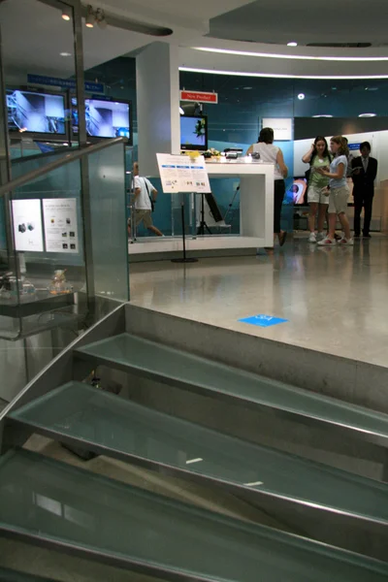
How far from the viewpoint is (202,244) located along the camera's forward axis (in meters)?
5.93

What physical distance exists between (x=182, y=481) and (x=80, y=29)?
301 cm

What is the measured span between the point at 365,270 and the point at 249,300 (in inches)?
68.9

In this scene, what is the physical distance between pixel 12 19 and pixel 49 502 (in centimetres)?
519

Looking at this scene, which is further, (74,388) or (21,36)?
(21,36)

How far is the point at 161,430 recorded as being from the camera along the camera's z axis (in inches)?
95.3

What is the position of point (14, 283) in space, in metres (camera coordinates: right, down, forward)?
(-0.98, -0.04, 2.75)

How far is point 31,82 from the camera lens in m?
7.39

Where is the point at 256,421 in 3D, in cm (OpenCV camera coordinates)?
(33, 68, 263)

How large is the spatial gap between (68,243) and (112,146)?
68cm

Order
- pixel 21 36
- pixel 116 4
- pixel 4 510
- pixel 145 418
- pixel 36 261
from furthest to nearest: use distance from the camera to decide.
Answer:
pixel 21 36
pixel 116 4
pixel 36 261
pixel 145 418
pixel 4 510

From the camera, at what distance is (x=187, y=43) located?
250 inches

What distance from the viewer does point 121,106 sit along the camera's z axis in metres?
8.33

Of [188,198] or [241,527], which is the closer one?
[241,527]

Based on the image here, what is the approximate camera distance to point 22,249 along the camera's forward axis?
2.87 metres

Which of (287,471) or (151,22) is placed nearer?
(287,471)

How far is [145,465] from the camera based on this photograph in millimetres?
2166

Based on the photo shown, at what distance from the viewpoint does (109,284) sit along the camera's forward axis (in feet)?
10.7

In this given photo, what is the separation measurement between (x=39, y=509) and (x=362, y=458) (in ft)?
4.48

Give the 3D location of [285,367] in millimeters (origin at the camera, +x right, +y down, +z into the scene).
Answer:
(444, 369, 2455)

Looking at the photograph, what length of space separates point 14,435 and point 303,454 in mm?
1400

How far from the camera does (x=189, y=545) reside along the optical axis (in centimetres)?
192

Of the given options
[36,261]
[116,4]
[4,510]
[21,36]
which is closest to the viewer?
[4,510]
